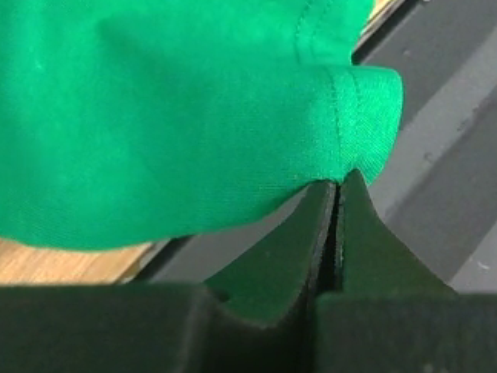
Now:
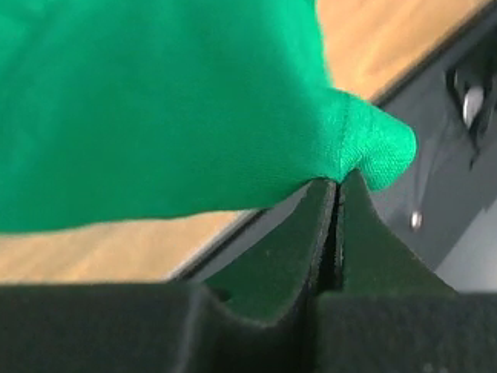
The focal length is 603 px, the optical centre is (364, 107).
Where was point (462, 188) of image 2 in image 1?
out of view
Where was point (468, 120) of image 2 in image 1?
out of view
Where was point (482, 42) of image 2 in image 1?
out of view
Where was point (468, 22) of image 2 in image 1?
out of view
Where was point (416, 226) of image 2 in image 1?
out of view
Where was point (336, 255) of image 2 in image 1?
on the gripper
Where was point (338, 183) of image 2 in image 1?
on the gripper
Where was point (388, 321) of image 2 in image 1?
on the gripper
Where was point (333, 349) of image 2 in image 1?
on the gripper
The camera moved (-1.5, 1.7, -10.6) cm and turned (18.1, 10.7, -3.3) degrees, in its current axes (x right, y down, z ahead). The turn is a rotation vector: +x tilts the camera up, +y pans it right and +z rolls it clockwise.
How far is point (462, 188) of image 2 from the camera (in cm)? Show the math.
Same point in image 1: out of view, so can't triangulate
Depth: about 44.0 cm
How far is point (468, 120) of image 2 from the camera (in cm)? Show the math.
Same point in image 1: out of view, so can't triangulate
Depth: about 44.1 cm
